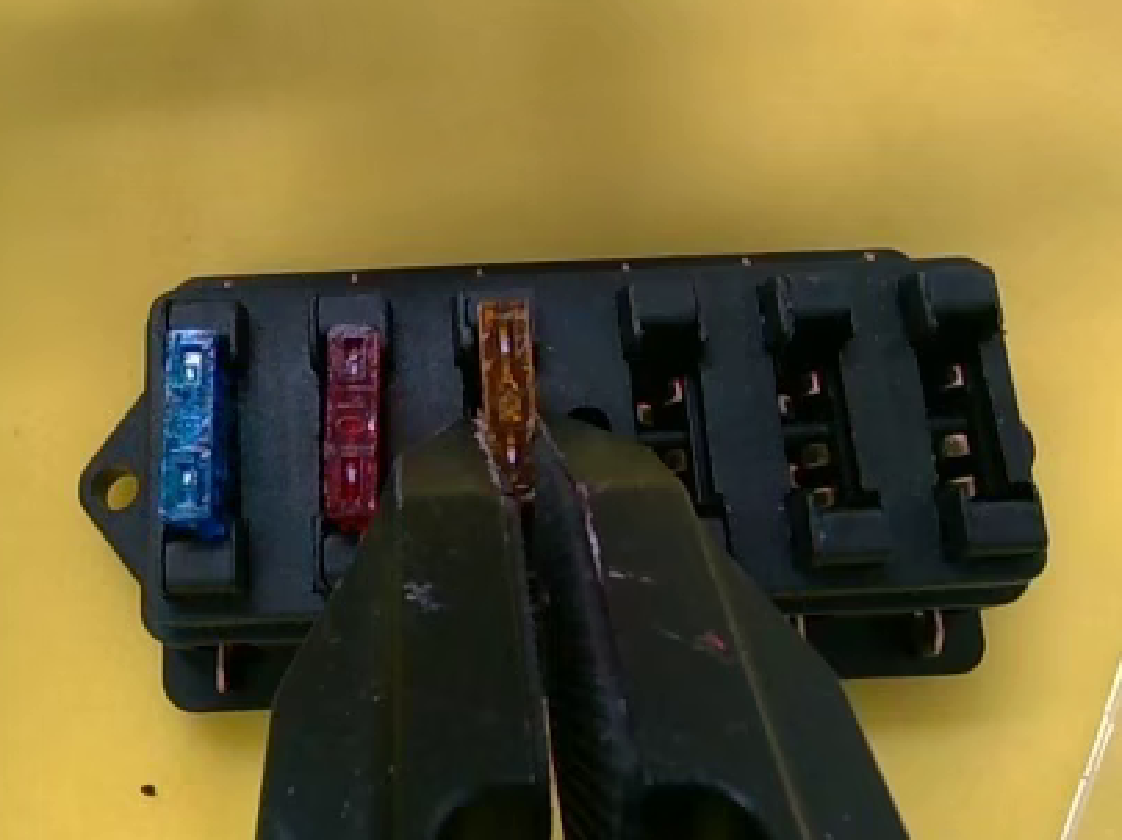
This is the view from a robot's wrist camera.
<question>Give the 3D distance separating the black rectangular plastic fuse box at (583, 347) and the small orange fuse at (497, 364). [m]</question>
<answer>0.013 m</answer>
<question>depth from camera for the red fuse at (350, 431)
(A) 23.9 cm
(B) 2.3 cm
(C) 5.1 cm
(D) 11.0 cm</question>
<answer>D</answer>
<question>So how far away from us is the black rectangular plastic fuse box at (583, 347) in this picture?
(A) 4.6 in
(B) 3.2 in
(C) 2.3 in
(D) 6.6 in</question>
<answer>A</answer>
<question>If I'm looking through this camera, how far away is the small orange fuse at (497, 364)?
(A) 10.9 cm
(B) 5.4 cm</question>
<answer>A</answer>
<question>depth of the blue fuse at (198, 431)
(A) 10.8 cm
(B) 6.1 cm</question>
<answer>A</answer>
